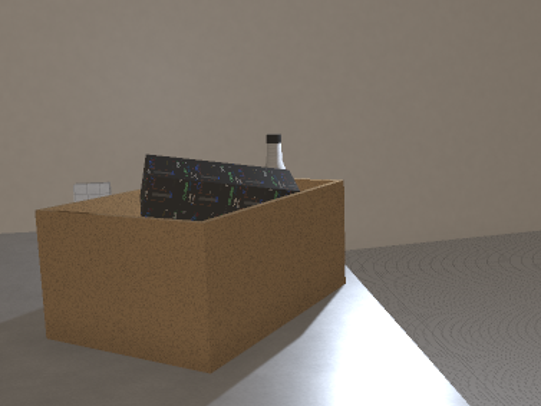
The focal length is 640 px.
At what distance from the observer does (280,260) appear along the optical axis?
837 mm

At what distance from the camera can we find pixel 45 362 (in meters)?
0.760

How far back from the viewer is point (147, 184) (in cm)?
84.0

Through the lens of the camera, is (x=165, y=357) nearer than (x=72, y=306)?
Yes

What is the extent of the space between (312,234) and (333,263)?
0.095m

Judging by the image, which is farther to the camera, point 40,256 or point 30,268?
point 30,268

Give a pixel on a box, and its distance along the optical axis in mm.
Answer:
(207,187), 860 mm

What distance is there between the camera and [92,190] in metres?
2.600

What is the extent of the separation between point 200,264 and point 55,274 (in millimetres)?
229

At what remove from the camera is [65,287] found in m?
0.805

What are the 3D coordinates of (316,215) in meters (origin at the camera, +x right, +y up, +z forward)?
(0.067, -0.019, 0.926)

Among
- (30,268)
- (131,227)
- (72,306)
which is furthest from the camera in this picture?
(30,268)

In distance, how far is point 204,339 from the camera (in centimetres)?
70.7

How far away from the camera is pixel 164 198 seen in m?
0.856

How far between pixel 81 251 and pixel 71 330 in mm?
109

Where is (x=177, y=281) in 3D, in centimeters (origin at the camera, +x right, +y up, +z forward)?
(-10.4, -8.8, 71.4)

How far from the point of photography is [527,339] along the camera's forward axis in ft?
8.832

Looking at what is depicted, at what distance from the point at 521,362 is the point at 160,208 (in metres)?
2.053
